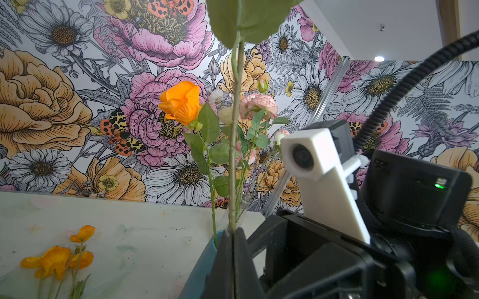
Would the blue vase at (192, 287) take up less of the picture if it were relocated to the green stem at (232, 204)'s position?
=> no
Suppose the green stem at (232, 204) were placed in the blue vase at (192, 287)'s spot. Would it appear smaller in the camera image than it does now?
=> yes
